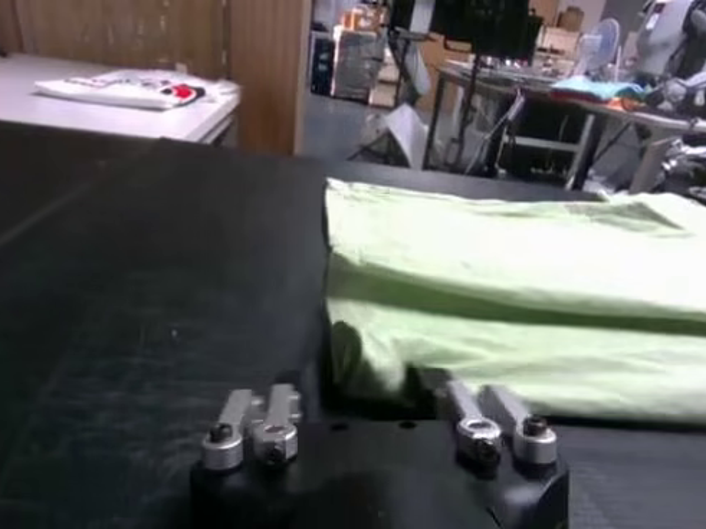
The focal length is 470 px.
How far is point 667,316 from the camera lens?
0.309 metres

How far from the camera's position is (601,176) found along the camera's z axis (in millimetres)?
3160

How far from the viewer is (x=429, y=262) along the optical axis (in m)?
0.335

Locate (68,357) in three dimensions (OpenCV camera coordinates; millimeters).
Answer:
(-133, 43, 217)

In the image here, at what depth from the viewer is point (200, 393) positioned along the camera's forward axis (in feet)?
0.691

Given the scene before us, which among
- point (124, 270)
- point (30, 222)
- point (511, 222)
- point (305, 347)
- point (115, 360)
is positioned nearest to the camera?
point (115, 360)

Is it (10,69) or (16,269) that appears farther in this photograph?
(10,69)

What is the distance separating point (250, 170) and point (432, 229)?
20.9 cm

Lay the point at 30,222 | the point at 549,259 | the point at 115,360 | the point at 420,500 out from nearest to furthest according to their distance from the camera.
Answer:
the point at 420,500
the point at 115,360
the point at 30,222
the point at 549,259

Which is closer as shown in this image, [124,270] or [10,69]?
[124,270]

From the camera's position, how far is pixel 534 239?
421 mm

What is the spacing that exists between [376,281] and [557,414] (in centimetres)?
12.5

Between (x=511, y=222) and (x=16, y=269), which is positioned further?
(x=511, y=222)

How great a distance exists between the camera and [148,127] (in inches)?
24.90

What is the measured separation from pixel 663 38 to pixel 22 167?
2.967 m

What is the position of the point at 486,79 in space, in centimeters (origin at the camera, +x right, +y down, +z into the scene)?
(69.2, -95.6, 245.4)

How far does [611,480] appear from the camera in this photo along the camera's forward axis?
0.642 ft

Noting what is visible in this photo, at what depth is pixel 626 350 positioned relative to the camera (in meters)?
0.280

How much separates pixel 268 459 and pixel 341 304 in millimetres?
139

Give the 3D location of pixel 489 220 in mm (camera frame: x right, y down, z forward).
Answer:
(129, -42, 451)

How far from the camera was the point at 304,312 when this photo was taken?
281 millimetres

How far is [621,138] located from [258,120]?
323.6cm

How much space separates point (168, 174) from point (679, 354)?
1.420 feet
